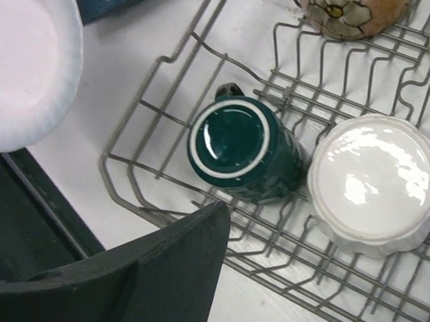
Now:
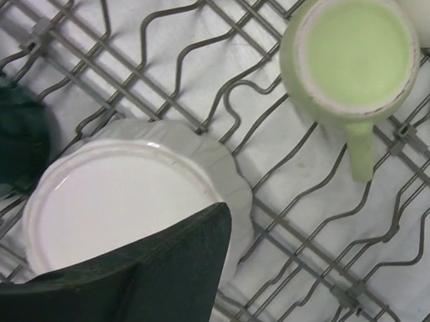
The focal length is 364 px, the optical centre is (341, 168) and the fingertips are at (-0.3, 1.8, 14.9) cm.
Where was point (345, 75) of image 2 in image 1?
out of view
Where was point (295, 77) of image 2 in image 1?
out of view
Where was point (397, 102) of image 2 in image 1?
out of view
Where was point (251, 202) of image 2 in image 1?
out of view
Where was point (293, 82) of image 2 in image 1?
out of view
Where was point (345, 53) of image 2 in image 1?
out of view
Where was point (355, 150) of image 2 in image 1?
out of view
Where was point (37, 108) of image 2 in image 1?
[293, 136]
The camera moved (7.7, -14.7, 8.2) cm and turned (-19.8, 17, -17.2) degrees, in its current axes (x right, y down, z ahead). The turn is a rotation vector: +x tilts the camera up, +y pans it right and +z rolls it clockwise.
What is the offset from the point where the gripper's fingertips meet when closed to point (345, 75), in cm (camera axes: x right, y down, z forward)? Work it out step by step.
Same point in image 1: out of view, so can't triangulate
Depth: about 16.4 cm
Right of the camera = (x - centre x) * depth / focal length = (345 - 341) * 16.4 / 364 = 0.2 cm
Down from the camera = (y - centre y) * depth / focal length = (75 - 168) * 16.4 / 364 = -4.2 cm
Offset = (right, down, depth) - fingertips = (0.2, -4.2, 16.4) - (-0.3, 1.8, 14.9) = (0.5, -6.0, 1.5) cm
Between the fingers? no
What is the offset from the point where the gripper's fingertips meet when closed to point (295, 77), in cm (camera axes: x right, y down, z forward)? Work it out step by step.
Same point in image 1: out of view, so can't triangulate
Depth: about 16.7 cm
Right of the camera = (x - centre x) * depth / focal length = (295 - 341) * 16.7 / 364 = -2.1 cm
Down from the camera = (y - centre y) * depth / focal length = (77 - 168) * 16.7 / 364 = -4.2 cm
Offset = (right, down, depth) - fingertips = (-2.1, -4.2, 16.7) - (-0.3, 1.8, 14.9) = (-1.8, -6.0, 1.8) cm
Between the fingers? no
